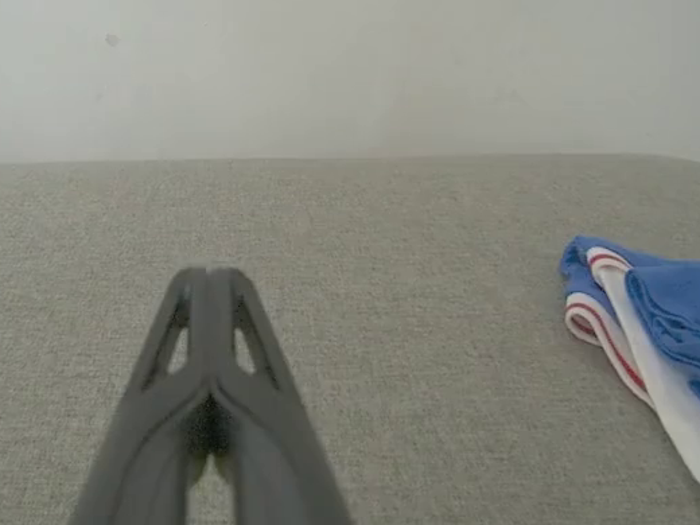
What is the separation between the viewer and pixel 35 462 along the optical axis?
20.9cm

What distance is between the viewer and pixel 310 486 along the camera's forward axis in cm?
7.0

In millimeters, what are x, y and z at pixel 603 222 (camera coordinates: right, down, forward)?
(132, -22, 384)

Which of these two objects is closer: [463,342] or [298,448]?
[298,448]

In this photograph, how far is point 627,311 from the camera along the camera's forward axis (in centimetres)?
28.9

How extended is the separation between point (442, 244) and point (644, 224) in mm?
120

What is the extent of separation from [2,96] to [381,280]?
371mm

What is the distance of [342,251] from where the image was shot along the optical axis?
12.99 inches

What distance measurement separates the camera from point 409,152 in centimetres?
57.3

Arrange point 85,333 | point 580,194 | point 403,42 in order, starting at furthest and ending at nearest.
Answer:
1. point 403,42
2. point 580,194
3. point 85,333

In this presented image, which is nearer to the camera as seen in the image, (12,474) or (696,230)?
(12,474)

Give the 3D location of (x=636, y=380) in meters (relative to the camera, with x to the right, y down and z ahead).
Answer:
(0.104, 0.043, 0.278)

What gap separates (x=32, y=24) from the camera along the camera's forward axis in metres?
0.458

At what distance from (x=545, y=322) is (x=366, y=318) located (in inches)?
2.96

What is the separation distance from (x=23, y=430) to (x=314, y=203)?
0.199m

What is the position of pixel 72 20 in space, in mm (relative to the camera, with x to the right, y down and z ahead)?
(-208, -183, 461)

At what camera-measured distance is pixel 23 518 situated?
195 mm

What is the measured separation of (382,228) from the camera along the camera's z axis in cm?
35.3

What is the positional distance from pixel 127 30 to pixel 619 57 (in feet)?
1.245

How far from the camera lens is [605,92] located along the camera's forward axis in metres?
0.562

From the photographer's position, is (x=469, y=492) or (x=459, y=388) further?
(x=459, y=388)

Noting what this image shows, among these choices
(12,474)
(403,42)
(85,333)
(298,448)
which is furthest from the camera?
(403,42)

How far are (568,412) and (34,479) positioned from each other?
187 mm
